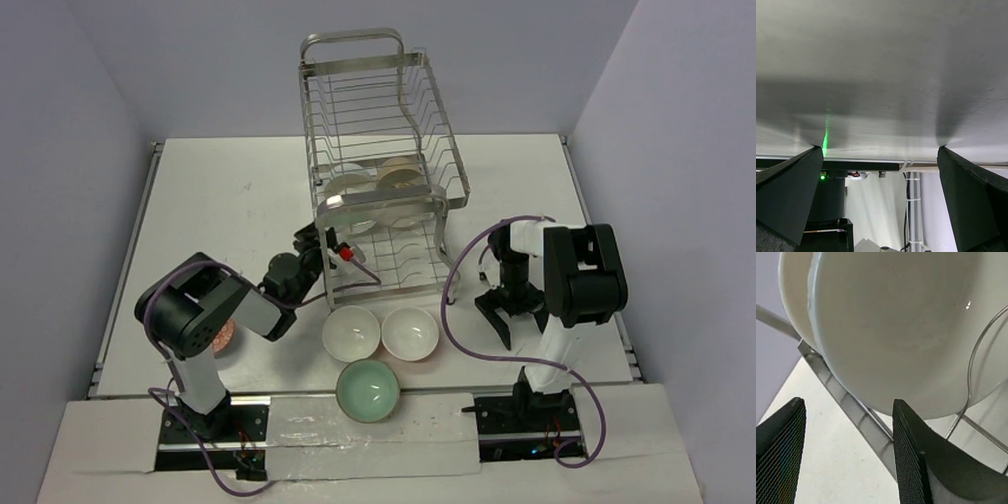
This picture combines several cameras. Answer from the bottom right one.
distance from camera to the white bowl near [932, 281]: 0.199 m
distance camera to pixel [799, 456]: 0.134 m
estimated depth of pixel [981, 466]: 0.088 m
far object pixel [830, 346] vs pixel [976, 448]: pixel [976, 448]
